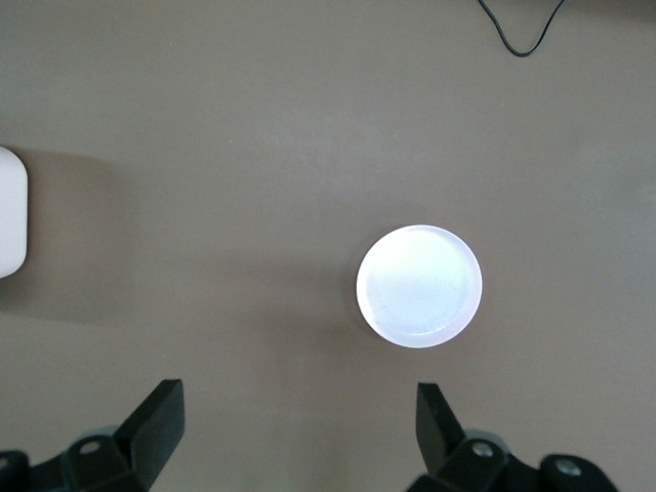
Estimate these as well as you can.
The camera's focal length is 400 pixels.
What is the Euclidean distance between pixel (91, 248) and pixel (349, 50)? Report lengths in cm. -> 49.0cm.
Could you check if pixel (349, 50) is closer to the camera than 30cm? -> No.
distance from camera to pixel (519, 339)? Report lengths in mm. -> 611mm.
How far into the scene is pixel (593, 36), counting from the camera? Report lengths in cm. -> 55.6cm.
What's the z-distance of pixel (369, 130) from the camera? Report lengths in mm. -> 579mm.
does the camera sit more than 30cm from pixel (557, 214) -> Yes.
